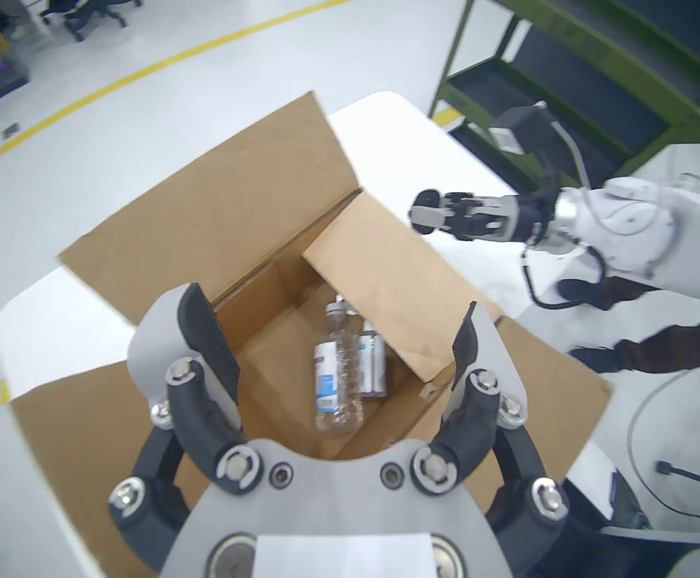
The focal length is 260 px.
Taking the surface at (610, 238) as the reference, how far behind it is the surface at (188, 32) in depth? Roughly is fine. 1.4 meters
Taking the green metal rack @ (547, 81) as the reference, how far behind it is the surface at (363, 49) in depth? Roughly is fine. 0.7 meters
Taking the surface at (429, 447) as the reference, how far behind it is the surface at (310, 64) in depth? Roughly is fine. 1.6 meters
Taking the surface at (394, 114) as the reference, how far behind it is the surface at (166, 42) in depth? Roughly is fine. 1.0 meters
distance the green metal rack @ (547, 81) and the surface at (166, 42)
Roughly is fine. 2.3 meters
Any idea how far the surface at (188, 32) is from the surface at (310, 64)? Roughly is fine. 1.0 meters
